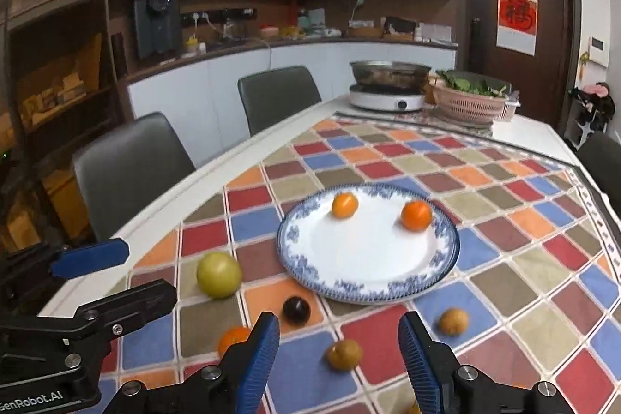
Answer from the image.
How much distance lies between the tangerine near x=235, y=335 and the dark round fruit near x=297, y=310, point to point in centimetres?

6.0

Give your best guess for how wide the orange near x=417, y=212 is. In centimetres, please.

3.9

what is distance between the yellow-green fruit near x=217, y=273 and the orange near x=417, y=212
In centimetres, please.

23.6

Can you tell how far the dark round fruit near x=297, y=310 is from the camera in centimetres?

24.6

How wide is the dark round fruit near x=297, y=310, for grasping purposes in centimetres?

2.6

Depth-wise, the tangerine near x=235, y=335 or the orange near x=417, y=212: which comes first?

tangerine

